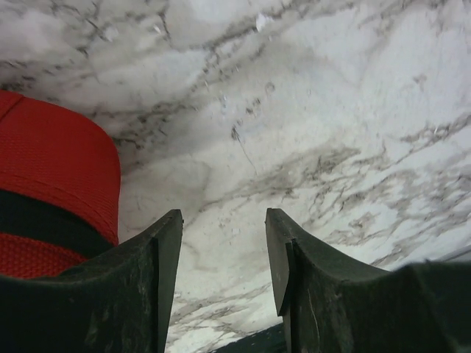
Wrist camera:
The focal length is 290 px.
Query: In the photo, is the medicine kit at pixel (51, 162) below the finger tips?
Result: no
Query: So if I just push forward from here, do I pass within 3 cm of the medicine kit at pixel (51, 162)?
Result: no
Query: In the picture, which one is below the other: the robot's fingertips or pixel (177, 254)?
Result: pixel (177, 254)
